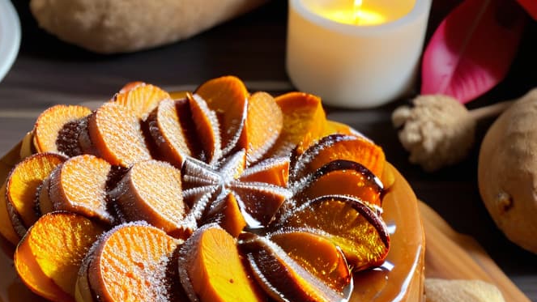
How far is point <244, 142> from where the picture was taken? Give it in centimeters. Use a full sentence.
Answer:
Looking through the camera, point <244, 142> is about 76.4 centimeters away.
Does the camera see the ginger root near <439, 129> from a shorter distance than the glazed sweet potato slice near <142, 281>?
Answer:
nope
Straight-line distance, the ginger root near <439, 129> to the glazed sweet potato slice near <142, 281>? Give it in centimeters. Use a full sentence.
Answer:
From the ginger root near <439, 129> to the glazed sweet potato slice near <142, 281> it is 31.4 centimeters.
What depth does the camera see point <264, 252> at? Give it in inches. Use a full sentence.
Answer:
The camera sees point <264, 252> at a depth of 28.1 inches.
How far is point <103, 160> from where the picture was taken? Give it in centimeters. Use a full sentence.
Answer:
The depth of point <103, 160> is 74.8 centimeters.
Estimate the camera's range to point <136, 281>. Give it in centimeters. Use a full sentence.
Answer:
The estimated depth of point <136, 281> from the camera is 69.7 centimeters.
